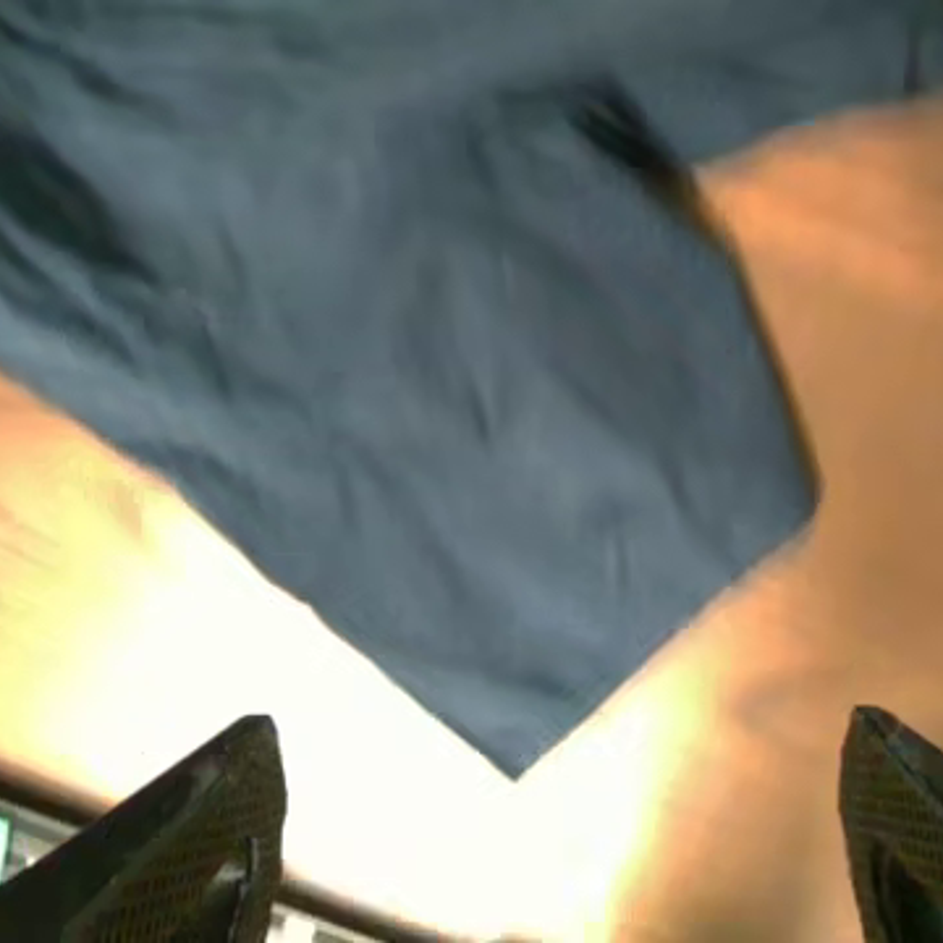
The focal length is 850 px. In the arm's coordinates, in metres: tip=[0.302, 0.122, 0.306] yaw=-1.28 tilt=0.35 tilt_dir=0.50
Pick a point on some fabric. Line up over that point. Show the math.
Fabric: pixel (305, 223)
Where the gripper would land: (610, 485)
Offset right in the picture ~ -0.150 m
Offset up in the picture ~ 0.126 m
Picture right, in the arm's axes = (cos(yaw), sin(yaw)) = (cos(-1.28), sin(-1.28)) = (0.287, -0.958)
Picture up, in the arm's axes = (-sin(yaw), cos(yaw)) = (0.958, 0.287)
Move = offset right * picture right + offset up * picture up = -0.150 * (0.287, -0.958) + 0.126 * (0.958, 0.287) = (0.078, 0.180) m
New position = tip + move = (0.302, 0.122) + (0.078, 0.180) = (0.380, 0.302) m
Distance to move = sqrt(0.078**2 + 0.180**2) = 0.196 m
Lined up to begin with (within 0.02 m)? 0.196 >= 0.02, so no
